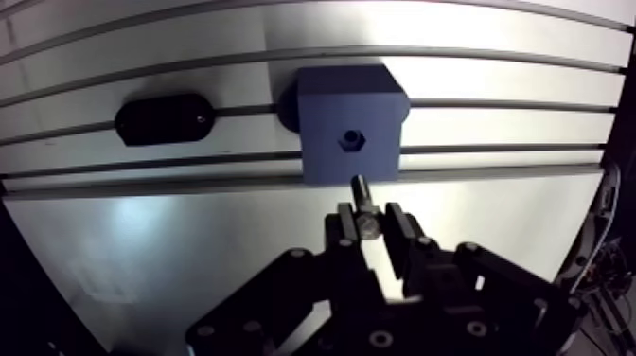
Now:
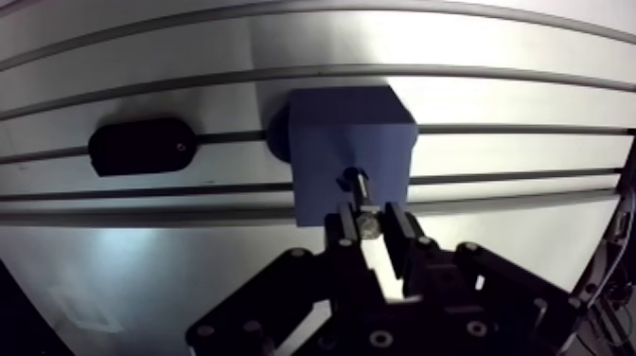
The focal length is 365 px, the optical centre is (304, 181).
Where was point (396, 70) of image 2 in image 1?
[389, 51]
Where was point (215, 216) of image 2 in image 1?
[229, 183]
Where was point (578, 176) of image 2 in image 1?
[562, 150]
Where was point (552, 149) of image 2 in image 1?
[535, 123]
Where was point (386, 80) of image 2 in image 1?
[381, 59]
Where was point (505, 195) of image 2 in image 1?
[493, 166]
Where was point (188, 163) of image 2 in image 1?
[207, 134]
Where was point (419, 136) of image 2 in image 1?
[411, 110]
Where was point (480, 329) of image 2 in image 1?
on the gripper
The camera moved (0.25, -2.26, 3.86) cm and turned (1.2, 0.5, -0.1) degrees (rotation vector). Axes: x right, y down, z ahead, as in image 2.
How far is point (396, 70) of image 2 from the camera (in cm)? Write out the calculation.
Match in image 1: (389, 51)
Lens distortion: too large to triangulate
Depth ~ 26.2 cm
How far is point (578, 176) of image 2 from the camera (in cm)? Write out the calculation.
Match in image 1: (562, 150)
Lens distortion: too large to triangulate
Depth ~ 30.7 cm
